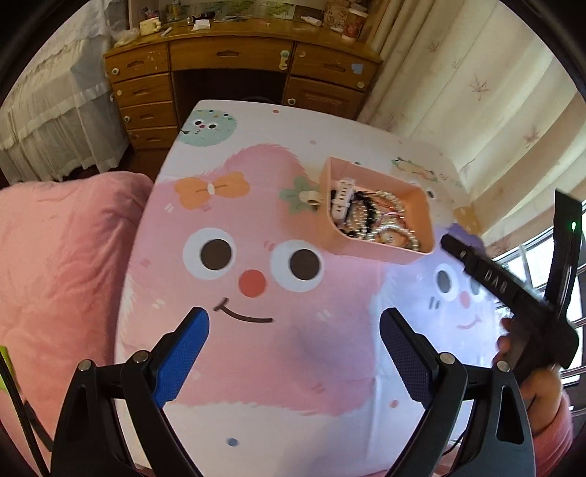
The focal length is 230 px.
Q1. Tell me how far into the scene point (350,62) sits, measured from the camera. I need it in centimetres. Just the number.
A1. 63.3

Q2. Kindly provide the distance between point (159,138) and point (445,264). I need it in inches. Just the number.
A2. 51.7

